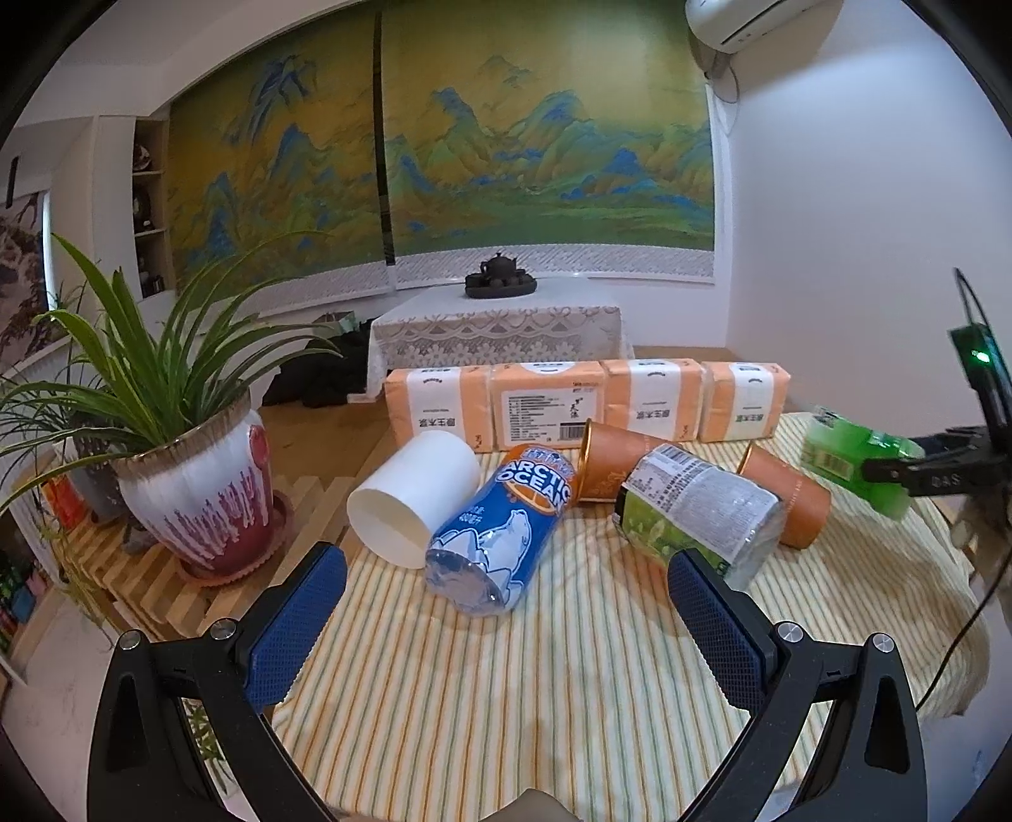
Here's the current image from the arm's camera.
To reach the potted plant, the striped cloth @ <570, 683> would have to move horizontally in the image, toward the left.
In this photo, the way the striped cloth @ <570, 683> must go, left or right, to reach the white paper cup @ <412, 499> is left.
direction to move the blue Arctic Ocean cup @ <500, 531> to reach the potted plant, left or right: left
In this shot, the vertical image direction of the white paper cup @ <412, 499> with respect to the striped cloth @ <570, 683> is up.
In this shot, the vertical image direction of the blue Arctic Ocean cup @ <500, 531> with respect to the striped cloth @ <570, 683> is up.
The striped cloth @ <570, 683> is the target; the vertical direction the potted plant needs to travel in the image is down.
